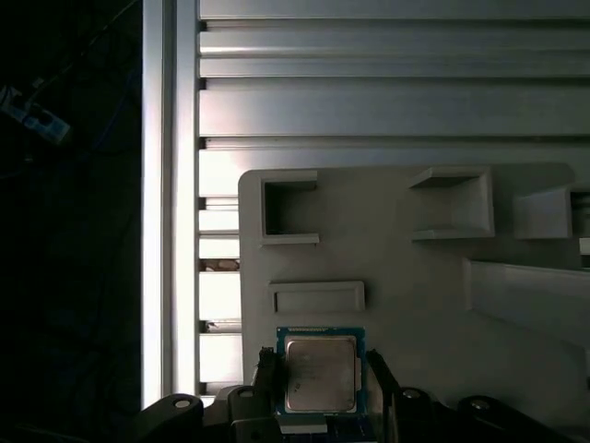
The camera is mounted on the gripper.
[INFO] point (515,273) distance from lens: 0.179 meters
[INFO] larger camera distance the cpu near (320,372) or point (302,73): point (302,73)
[INFO] point (312,147) → the cpu near (320,372) length: 0.144 meters
